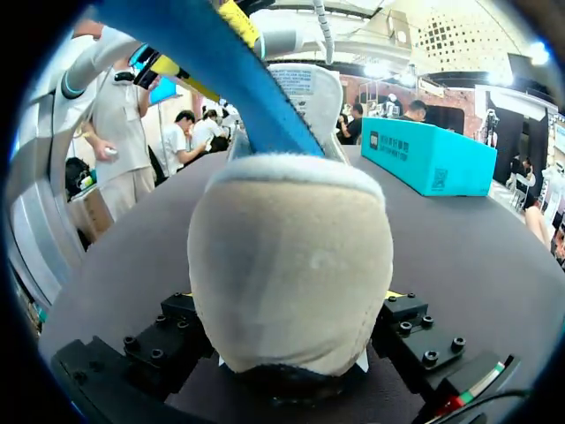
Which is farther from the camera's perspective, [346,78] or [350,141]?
[346,78]

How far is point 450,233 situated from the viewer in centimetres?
19.7

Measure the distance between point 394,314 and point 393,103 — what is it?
503.9cm

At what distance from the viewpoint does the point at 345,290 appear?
0.05m

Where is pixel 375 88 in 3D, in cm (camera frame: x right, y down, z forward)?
(232.6, -370.8, 406.5)

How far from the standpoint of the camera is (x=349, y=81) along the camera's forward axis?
161.92 inches

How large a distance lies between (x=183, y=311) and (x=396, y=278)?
0.17 meters

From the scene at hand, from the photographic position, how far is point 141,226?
0.24m

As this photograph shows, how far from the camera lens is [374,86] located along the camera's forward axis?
158.69 inches

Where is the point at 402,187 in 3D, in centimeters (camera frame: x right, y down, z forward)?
(22.4, -6.2, 34.1)

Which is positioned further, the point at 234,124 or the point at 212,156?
the point at 234,124

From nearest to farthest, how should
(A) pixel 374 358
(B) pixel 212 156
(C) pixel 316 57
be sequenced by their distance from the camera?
(A) pixel 374 358, (B) pixel 212 156, (C) pixel 316 57

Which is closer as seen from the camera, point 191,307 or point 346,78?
point 191,307

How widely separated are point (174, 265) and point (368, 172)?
1.432 feet

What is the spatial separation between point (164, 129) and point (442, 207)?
196.9 cm

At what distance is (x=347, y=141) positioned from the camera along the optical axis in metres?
2.73

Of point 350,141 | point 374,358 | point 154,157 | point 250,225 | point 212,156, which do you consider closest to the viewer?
point 250,225

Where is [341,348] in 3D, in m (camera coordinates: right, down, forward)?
(0.016, 0.045, 0.051)

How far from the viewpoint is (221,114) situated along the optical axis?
2568 millimetres

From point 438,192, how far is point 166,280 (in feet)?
1.54

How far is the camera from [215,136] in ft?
7.66

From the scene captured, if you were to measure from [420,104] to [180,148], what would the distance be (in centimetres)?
231.6

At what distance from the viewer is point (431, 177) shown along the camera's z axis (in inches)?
11.16
